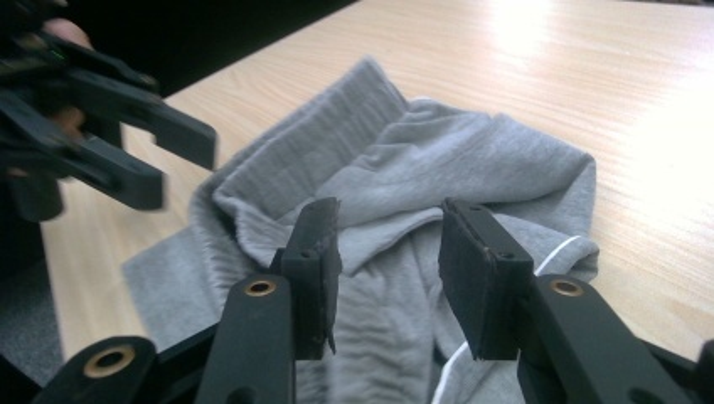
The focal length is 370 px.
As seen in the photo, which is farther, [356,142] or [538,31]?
[538,31]

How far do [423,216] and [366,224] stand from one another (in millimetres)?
34

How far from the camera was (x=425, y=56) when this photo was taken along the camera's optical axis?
39.1cm

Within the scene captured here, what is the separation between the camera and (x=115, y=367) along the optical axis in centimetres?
5.4

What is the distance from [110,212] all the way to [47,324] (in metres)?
1.13

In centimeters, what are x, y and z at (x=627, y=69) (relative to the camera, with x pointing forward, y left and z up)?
(30.6, -22.8, 11.1)

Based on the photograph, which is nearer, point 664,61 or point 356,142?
point 356,142

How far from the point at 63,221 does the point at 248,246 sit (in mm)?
245

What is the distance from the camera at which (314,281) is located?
0.07 m

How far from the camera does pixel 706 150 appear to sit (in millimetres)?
234

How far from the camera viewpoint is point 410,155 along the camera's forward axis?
0.23 m

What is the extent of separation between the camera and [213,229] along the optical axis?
19.8 centimetres

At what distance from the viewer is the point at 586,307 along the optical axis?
0.06 metres

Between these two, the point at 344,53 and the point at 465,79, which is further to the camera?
the point at 344,53

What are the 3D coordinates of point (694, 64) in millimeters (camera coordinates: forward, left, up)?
(293, -272, 110)

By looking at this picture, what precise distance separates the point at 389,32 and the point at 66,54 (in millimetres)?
345

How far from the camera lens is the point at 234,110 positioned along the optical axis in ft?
1.30

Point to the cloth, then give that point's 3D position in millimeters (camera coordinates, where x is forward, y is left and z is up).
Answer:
[487, 159], at (208, -75, 24)
